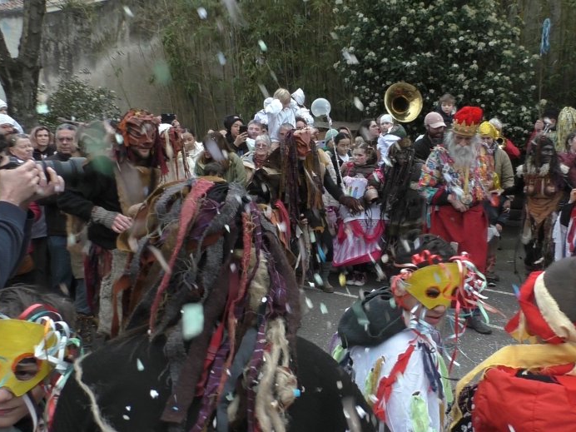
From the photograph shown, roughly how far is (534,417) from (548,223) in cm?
601

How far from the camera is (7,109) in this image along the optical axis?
712cm

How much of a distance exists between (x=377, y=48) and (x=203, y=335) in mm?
11025

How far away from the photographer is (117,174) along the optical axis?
4103 millimetres

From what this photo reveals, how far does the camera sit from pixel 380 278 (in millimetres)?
8003

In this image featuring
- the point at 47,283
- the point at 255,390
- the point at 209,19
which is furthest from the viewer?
the point at 209,19

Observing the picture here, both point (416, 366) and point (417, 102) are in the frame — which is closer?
point (416, 366)

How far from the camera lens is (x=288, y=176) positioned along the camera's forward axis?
23.2ft

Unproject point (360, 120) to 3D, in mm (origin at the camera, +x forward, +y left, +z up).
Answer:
(13927, -1644, 2163)

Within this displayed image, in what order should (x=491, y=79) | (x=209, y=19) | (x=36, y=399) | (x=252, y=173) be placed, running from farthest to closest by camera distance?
(x=209, y=19), (x=491, y=79), (x=252, y=173), (x=36, y=399)

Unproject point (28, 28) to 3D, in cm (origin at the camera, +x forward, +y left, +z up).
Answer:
(690, 294, 212)

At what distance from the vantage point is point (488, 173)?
633 cm

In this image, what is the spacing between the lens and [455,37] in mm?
11229

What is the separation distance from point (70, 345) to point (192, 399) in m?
0.79

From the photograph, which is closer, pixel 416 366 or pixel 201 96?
pixel 416 366

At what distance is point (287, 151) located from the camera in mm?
7013

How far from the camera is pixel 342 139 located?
8846 mm

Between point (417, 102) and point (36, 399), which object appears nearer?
point (36, 399)

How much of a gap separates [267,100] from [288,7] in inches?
193

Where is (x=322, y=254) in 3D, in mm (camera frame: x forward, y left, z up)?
(7510, -421, -467)

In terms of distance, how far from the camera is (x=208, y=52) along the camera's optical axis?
14.7m

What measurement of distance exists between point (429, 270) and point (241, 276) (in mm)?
1281

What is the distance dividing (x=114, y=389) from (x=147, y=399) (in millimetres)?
86
